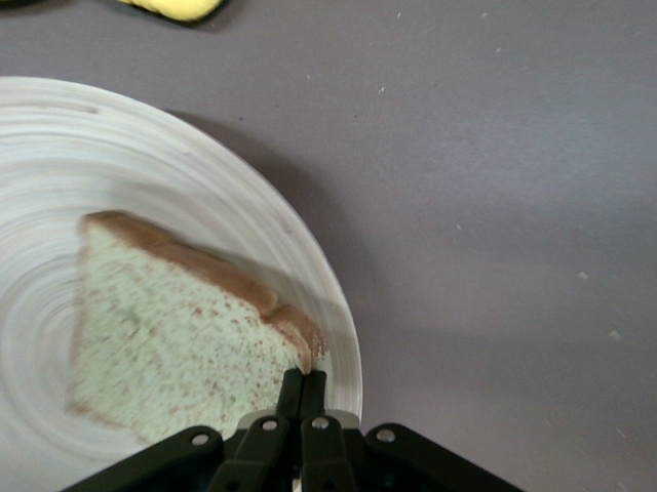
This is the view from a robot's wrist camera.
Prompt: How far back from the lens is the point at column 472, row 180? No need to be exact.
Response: Approximately 0.21 m.

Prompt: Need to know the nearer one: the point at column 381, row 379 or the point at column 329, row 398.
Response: Closer: the point at column 329, row 398

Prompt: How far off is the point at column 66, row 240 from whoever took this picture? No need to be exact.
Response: Looks like 0.21 m.

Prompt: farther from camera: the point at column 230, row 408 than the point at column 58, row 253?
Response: No.

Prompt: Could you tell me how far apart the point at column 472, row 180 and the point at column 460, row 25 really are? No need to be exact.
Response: Roughly 0.08 m.

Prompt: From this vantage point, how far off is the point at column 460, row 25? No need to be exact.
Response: That's 0.20 m.

